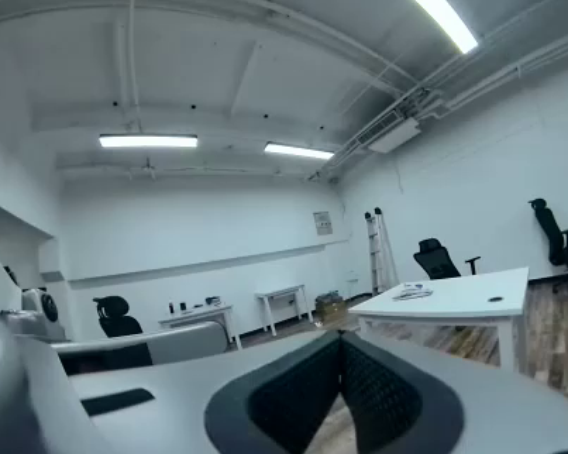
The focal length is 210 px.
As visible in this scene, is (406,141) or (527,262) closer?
(527,262)

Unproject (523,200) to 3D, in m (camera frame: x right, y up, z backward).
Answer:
(2.972, 0.368, -1.603)

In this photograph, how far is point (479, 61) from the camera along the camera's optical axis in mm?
1651

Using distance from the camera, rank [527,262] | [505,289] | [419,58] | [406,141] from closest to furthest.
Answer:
[505,289]
[527,262]
[419,58]
[406,141]

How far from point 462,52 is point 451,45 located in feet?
3.441

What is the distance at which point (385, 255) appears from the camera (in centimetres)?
374.4

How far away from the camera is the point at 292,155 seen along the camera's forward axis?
4.162 meters

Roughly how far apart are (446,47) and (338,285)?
4.770 metres

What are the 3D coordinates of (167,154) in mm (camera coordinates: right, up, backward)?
(-1933, 1153, -3343)

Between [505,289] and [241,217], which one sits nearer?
[505,289]

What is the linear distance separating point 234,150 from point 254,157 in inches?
16.42

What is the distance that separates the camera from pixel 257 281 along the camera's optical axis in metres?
3.924

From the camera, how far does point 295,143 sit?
3.465 m

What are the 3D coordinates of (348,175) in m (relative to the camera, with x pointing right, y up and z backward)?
(1.471, 1.216, -4.702)

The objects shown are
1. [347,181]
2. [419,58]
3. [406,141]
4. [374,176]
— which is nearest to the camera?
[419,58]

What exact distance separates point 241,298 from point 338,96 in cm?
367.8

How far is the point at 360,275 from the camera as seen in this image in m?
4.570

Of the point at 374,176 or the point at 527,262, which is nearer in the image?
the point at 527,262

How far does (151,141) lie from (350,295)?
4.531 m

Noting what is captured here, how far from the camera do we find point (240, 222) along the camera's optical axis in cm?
403.7

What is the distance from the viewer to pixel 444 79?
1.986 meters

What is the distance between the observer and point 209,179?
13.098ft

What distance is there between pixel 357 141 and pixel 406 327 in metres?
3.184
